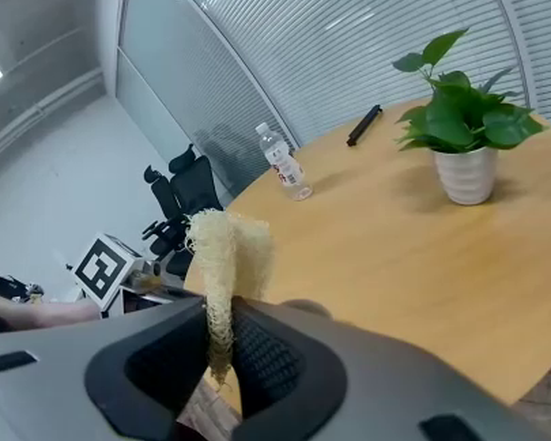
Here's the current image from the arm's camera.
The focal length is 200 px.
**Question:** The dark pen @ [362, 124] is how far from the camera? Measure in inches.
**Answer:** 26.9 inches

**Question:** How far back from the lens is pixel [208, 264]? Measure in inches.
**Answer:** 3.7 inches

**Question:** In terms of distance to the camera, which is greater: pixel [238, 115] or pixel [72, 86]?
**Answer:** Pixel [72, 86]

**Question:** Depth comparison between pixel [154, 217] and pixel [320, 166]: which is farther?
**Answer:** Pixel [154, 217]

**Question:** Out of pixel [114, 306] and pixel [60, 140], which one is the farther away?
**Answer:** Pixel [60, 140]

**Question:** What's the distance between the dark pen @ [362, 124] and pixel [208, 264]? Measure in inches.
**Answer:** 30.3 inches

